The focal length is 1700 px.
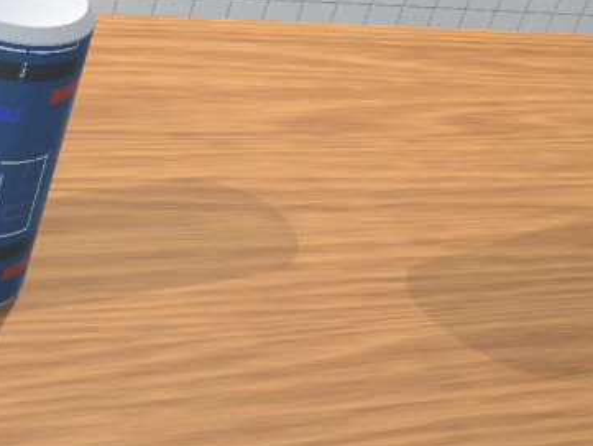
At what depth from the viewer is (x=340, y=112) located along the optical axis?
87.4cm

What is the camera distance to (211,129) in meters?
0.81

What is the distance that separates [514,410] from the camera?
2.272 ft

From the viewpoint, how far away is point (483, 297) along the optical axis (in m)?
0.76

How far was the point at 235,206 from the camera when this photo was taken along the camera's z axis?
0.76 m

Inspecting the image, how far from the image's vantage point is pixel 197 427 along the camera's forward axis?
2.025 ft

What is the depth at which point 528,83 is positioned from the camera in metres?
0.98
